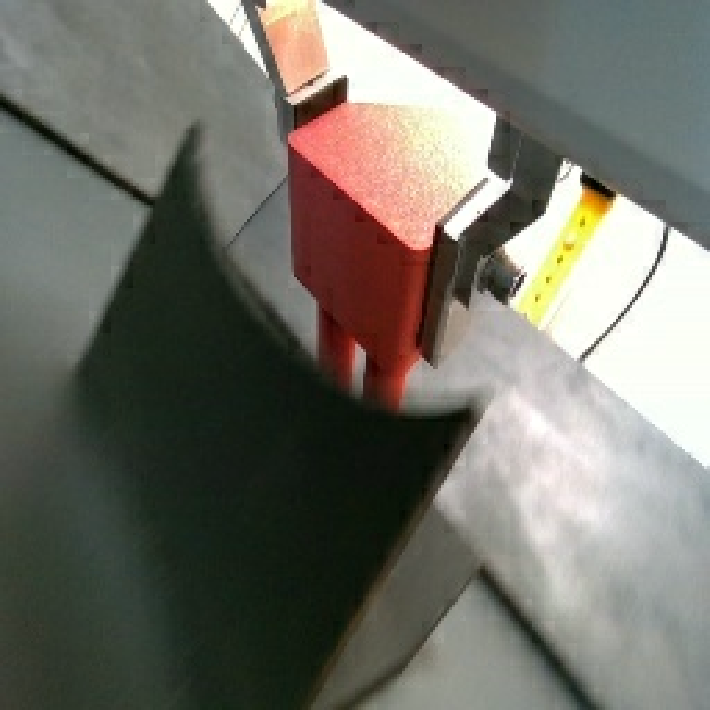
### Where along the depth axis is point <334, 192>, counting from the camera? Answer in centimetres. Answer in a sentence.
The distance between the lens and point <334, 192> is 12.0 centimetres.

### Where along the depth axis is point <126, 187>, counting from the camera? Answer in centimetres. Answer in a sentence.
The distance between the lens and point <126, 187> is 38.2 centimetres.

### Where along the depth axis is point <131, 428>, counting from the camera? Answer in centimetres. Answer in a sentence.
The distance between the lens and point <131, 428> is 13.3 centimetres.

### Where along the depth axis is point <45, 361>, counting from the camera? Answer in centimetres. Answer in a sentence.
The distance between the lens and point <45, 361> is 14.0 centimetres.

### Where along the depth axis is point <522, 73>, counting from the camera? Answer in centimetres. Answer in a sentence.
The distance between the lens and point <522, 73> is 6.9 centimetres.

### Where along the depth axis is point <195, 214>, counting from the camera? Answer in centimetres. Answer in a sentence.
The distance between the lens and point <195, 214> is 13.4 centimetres.

